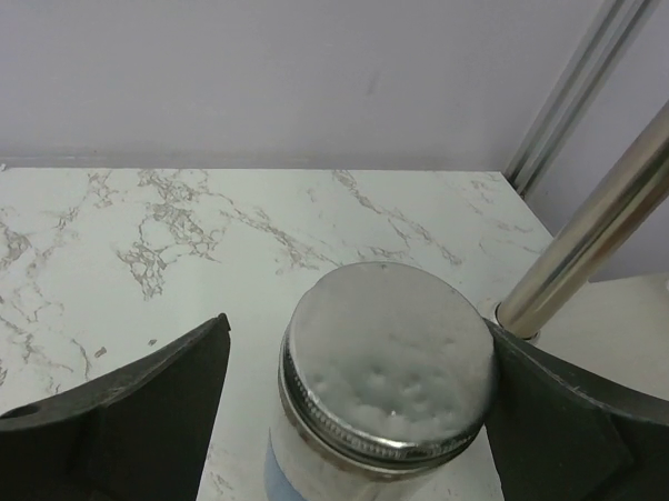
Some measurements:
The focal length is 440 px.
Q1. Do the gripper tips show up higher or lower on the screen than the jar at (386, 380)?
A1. higher

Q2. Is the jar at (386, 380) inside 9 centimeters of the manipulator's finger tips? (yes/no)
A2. yes

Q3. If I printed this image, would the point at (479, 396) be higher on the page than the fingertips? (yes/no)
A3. no

